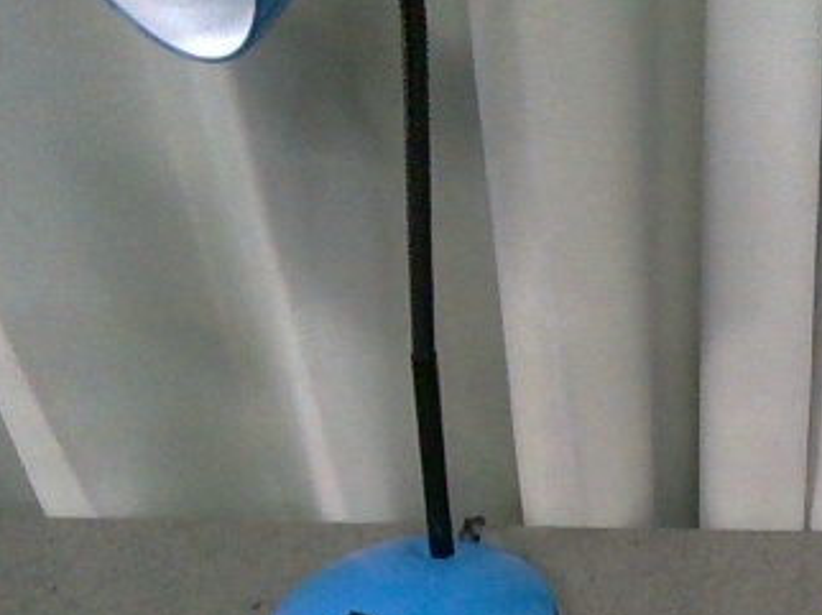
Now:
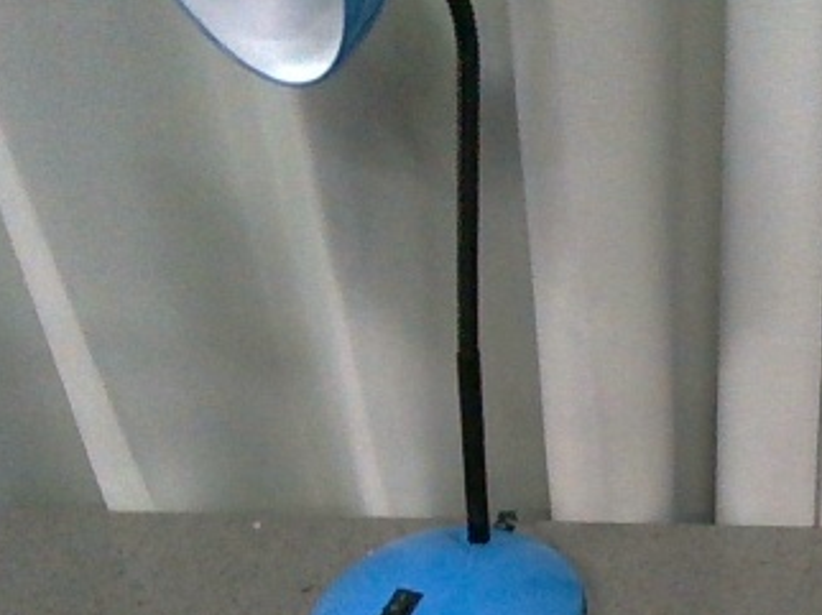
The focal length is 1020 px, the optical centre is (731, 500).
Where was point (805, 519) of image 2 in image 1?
[794, 523]
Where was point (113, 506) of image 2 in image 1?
[48, 511]
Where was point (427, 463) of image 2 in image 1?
[388, 465]
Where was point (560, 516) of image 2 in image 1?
[532, 521]
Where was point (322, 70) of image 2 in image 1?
[240, 40]
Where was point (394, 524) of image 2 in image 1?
[353, 531]
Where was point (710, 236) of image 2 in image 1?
[691, 220]
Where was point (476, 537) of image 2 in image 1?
[438, 550]
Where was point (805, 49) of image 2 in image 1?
[794, 16]
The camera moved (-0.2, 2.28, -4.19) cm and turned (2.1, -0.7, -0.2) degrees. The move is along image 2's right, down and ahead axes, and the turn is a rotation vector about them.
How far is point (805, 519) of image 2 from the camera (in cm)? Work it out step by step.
In image 1: (794, 523)
Lens distortion: small
With the camera's turn undone = (794, 523) rotated by (-2.1, 0.7, 0.2) degrees = (806, 561)
Shift in y = 561 - 519 = 42 px
Pixels from centre = 561 - 500 = 61 px
Depth = (focal length × move down - pixels from centre × move ahead) / shift = (1020 × 2.28 - 61 × (-4.19)) / 42 = (2325.6 - (-255.59)) / 42 = 2581.19 / 42 = 61.5 cm
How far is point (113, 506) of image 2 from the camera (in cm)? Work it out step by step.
In image 1: (48, 511)
Lens distortion: too large to triangulate
Estimated depth ≈ 63.8 cm
